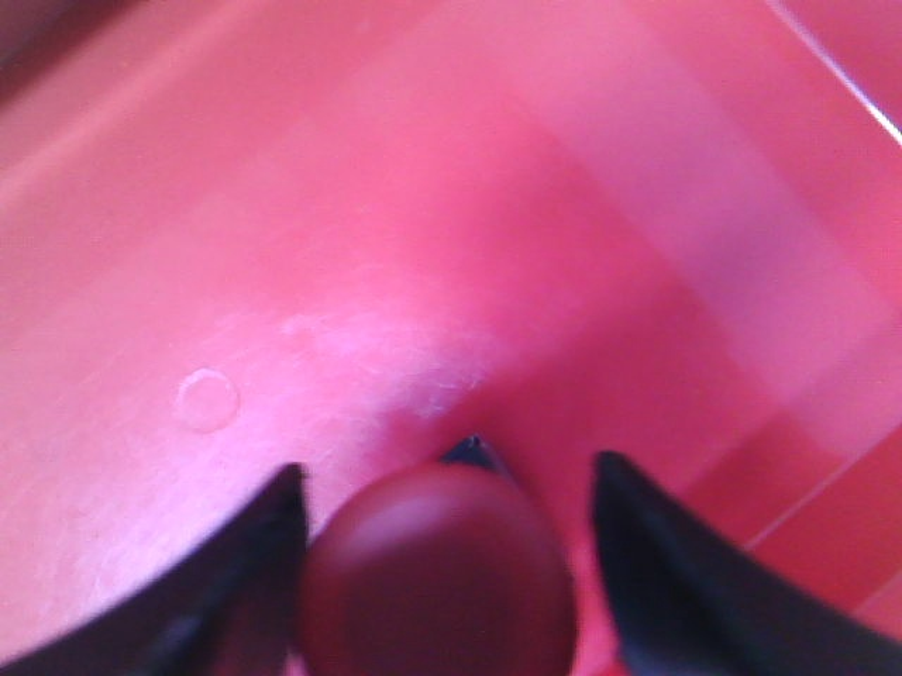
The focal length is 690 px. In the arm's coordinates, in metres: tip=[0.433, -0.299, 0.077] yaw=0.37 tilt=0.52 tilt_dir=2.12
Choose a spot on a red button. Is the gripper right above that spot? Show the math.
Red button: at (436, 578)
Where the gripper would land: (463, 511)
Error right in the picture ≈ -0.002 m
Error up in the picture ≈ -0.006 m
Picture right, in the arm's axes = (cos(yaw), sin(yaw)) = (cos(0.37), sin(0.37)) = (0.932, 0.362)
Picture up, in the arm's axes = (-sin(yaw), cos(yaw)) = (-0.362, 0.932)
Move = error right * picture right + error up * picture up = -0.002 * (0.932, 0.362) + (-0.006) * (-0.362, 0.932) = (0.000, -0.006) m
New position = tip + move = (0.433, -0.299) + (0.000, -0.006) = (0.433, -0.305) m
Distance to move = sqrt(0.000^2 + (-0.006)^2) = 0.006 m
Lined up (within 0.02 m)? 0.006 < 0.02, so yes
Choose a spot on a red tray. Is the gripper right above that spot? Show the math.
Red tray: at (424, 213)
Where the gripper would land: (463, 511)
Error right in the picture ≈ -0.013 m
Error up in the picture ≈ 0.068 m
Picture right, in the arm's axes = (cos(yaw), sin(yaw)) = (cos(0.37), sin(0.37)) = (0.932, 0.362)
Picture up, in the arm's axes = (-sin(yaw), cos(yaw)) = (-0.362, 0.932)
Move = error right * picture right + error up * picture up = -0.013 * (0.932, 0.362) + 0.068 * (-0.362, 0.932) = (-0.037, 0.059) m
New position = tip + move = (0.433, -0.299) + (-0.037, 0.059) = (0.396, -0.240) m
Distance to move = sqrt((-0.037)^2 + 0.059^2) = 0.070 m
Lined up (within 0.02 m)? 0.070 >= 0.02, so no
